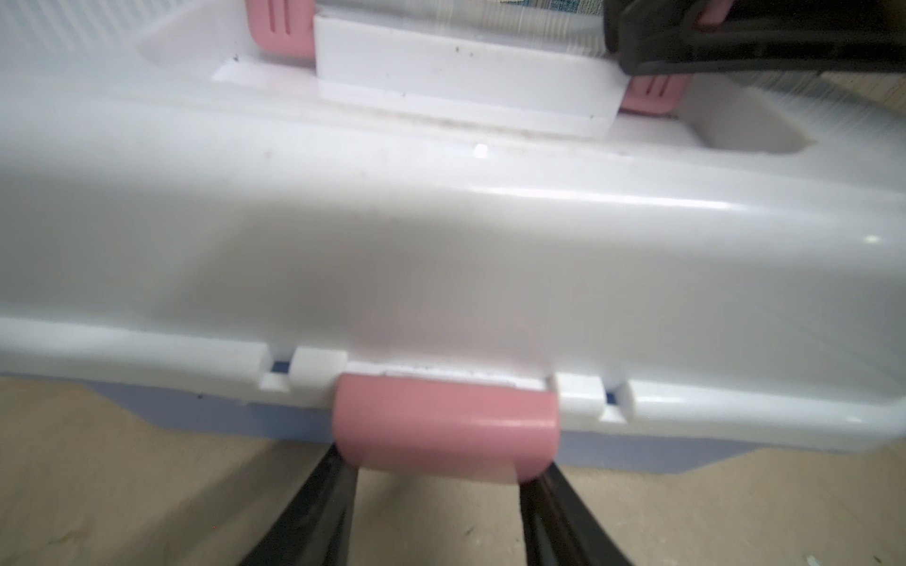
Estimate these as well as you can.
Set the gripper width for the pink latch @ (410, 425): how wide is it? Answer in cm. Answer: Roughly 2.2 cm.
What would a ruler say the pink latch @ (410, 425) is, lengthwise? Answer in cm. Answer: About 4.8 cm, I think.
